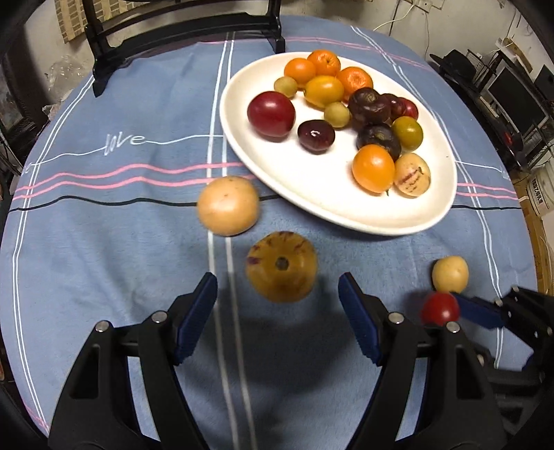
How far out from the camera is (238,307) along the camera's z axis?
13.5cm

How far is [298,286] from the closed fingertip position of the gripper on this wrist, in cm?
1.7

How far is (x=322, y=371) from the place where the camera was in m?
0.120

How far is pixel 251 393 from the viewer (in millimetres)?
110

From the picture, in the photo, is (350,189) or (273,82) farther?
(273,82)

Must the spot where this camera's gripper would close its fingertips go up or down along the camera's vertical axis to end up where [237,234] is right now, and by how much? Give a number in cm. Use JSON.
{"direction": "up", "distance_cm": 2.3}

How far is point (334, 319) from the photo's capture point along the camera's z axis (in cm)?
13.6

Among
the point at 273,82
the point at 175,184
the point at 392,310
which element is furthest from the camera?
the point at 273,82

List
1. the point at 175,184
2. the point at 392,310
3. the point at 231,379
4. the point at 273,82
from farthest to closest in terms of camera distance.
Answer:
the point at 273,82 → the point at 175,184 → the point at 392,310 → the point at 231,379

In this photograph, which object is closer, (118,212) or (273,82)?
(118,212)

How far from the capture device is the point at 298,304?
0.139 meters

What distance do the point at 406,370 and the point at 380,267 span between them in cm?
11.7

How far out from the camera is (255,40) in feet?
0.977

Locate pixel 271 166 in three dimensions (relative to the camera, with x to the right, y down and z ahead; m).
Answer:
(-0.004, -0.042, 0.165)

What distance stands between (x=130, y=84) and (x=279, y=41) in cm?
25.3

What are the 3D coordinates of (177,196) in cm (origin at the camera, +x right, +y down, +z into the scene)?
(-8.1, -1.9, 16.0)

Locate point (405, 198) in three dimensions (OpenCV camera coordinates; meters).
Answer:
(0.120, -0.019, 0.171)

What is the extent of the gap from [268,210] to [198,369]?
131mm

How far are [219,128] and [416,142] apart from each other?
19.7cm

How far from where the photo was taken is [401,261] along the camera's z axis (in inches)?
6.06

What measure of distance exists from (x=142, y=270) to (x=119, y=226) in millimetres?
46

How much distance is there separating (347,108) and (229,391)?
0.260 m

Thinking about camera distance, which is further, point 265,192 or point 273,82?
point 273,82

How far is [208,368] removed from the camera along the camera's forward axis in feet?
0.373

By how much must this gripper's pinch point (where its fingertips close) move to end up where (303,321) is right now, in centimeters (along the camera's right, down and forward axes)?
(1.9, 3.6, 0.4)

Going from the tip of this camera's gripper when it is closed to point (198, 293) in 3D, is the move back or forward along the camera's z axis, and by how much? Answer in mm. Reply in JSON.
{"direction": "back", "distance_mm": 40}

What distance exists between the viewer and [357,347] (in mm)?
128
